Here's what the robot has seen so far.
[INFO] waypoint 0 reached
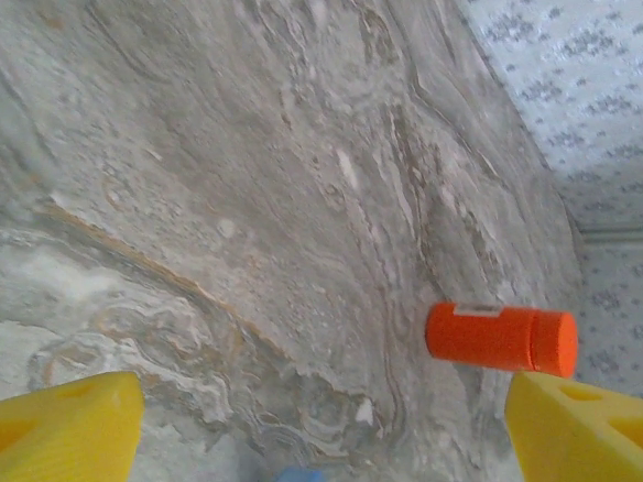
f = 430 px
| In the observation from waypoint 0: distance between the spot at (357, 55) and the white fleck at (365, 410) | 27 cm. |
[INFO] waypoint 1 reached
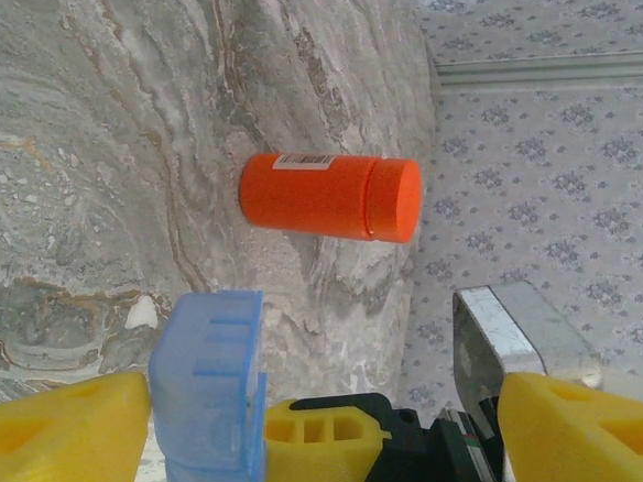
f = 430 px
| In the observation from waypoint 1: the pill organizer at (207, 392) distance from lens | 9 cm. |
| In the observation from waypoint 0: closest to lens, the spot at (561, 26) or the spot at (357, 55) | The spot at (357, 55). |
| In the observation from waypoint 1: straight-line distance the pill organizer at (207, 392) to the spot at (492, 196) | 76 cm. |
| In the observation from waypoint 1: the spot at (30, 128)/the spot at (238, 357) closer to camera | The spot at (238, 357). |
